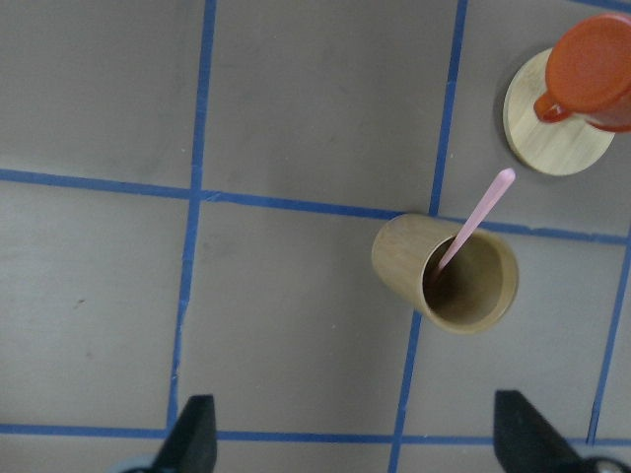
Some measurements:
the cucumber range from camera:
cucumber not found
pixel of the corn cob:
no corn cob visible
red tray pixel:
not in frame
